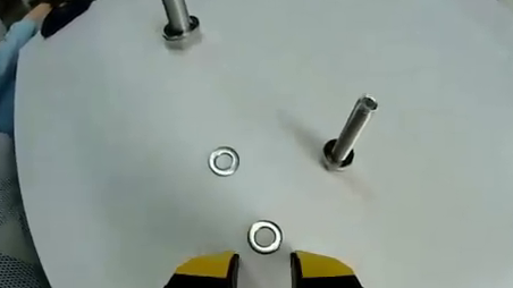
the washer width = 0.020 m
